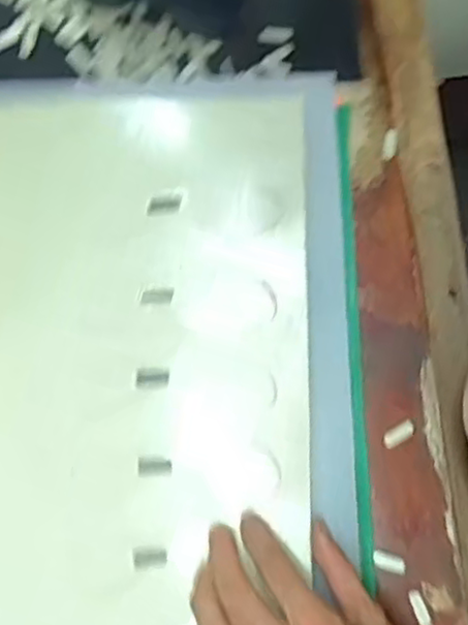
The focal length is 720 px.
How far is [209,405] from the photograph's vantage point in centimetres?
47.4

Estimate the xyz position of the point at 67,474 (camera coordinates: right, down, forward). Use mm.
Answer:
(-108, 105, 463)

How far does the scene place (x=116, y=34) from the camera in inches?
22.71

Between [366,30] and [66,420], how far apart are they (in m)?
0.38

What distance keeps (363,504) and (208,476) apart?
0.11 metres

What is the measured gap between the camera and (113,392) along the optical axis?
47.5cm

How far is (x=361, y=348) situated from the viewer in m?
0.51

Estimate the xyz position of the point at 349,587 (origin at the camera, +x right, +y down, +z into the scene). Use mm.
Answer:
(68, 163, 430)

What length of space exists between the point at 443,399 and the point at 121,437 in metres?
0.22

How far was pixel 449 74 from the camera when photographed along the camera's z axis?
1.03m

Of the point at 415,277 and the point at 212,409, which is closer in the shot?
the point at 212,409

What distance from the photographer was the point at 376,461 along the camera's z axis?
1.657 feet

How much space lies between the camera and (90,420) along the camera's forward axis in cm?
47.2

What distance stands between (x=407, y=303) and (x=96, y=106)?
0.27 m

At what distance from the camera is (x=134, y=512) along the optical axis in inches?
18.02

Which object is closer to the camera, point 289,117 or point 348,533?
point 348,533

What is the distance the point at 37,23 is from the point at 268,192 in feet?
0.81

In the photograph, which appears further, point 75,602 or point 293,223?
point 293,223

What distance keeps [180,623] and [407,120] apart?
0.39 m

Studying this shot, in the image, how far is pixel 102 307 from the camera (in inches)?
19.36

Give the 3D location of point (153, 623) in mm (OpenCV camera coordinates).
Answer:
(-51, 194, 449)
